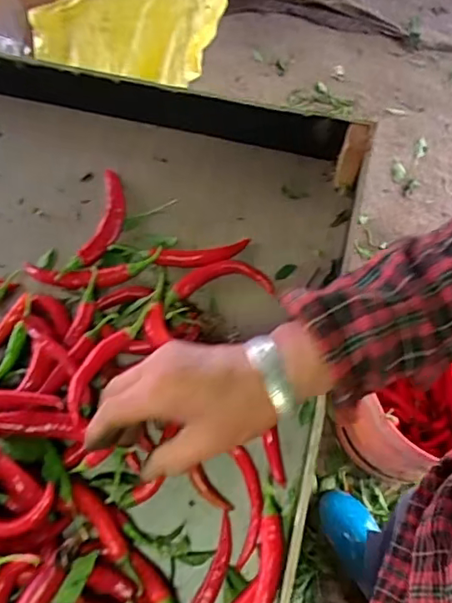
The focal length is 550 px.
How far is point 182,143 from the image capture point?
62.6cm

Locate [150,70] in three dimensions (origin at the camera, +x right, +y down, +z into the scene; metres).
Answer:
(-0.140, -0.427, 0.994)

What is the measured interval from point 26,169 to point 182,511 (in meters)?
0.40

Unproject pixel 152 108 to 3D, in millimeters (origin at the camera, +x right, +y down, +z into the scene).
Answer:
(-83, -219, 609)

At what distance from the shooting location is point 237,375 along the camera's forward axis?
334 mm

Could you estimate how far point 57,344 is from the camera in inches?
18.98

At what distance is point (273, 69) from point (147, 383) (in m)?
1.60

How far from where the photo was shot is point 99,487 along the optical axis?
0.47m

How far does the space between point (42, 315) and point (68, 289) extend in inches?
1.44

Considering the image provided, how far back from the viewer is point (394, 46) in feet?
5.80

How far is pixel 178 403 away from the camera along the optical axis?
330mm

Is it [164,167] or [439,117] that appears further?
[439,117]

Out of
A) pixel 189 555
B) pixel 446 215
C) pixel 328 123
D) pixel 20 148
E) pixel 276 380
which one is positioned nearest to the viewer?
pixel 276 380

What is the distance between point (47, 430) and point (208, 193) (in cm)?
29.1

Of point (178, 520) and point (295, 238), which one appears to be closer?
point (178, 520)

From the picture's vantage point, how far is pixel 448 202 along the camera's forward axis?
1.45 metres

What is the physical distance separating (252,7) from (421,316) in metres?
1.78

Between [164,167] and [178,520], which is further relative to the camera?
[164,167]

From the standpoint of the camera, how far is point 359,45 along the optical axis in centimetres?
172.6

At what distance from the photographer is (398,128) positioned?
1.59 metres

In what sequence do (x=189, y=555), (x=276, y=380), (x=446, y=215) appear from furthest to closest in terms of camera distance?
(x=446, y=215), (x=189, y=555), (x=276, y=380)

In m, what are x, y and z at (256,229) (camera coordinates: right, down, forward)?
(0.032, -0.076, 0.574)

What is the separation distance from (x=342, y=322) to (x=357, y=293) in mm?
21
